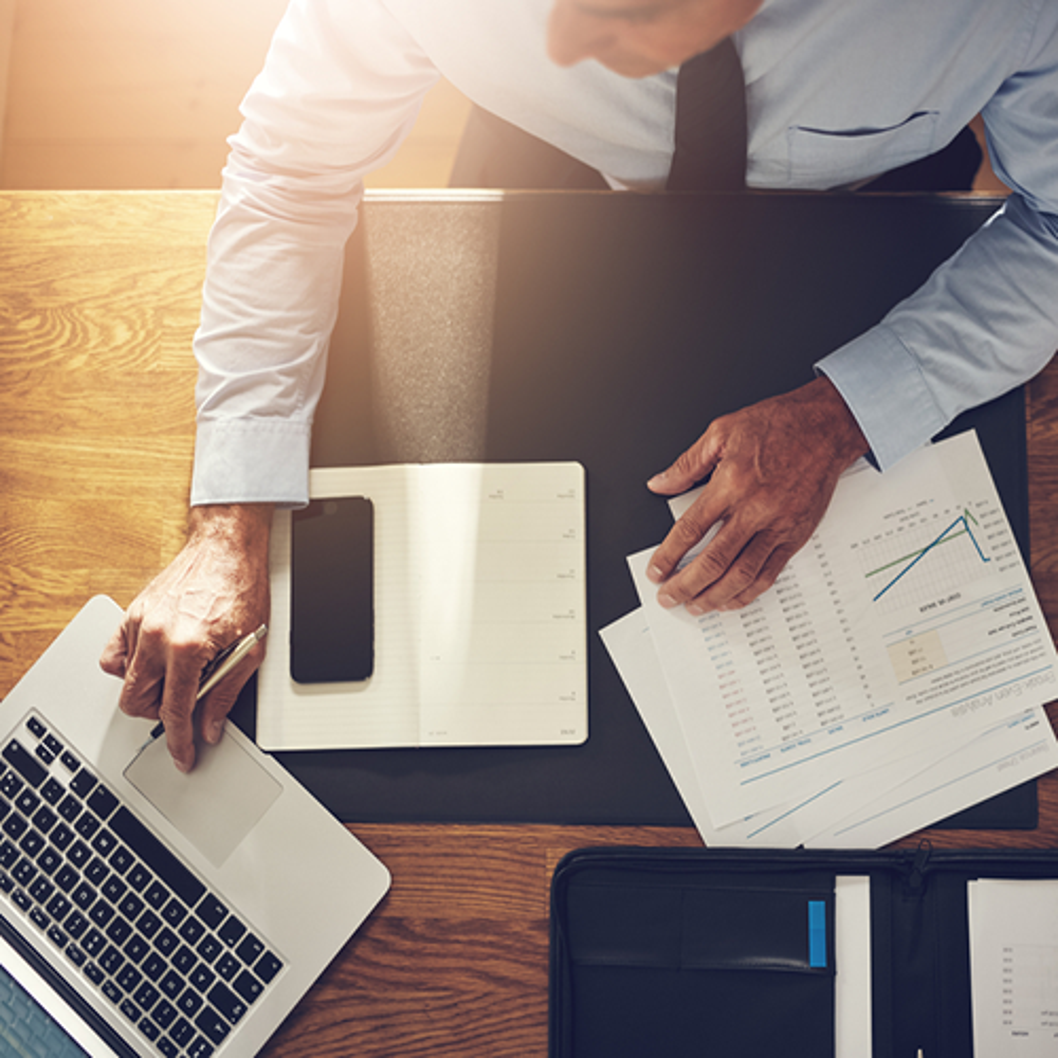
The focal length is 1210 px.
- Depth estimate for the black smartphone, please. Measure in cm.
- about 89.7 cm
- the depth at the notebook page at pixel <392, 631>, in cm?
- about 89.5 cm
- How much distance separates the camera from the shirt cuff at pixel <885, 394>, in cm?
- about 86.3 cm
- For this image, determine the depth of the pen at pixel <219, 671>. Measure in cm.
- about 86.6 cm
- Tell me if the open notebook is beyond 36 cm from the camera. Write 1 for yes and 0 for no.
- 1
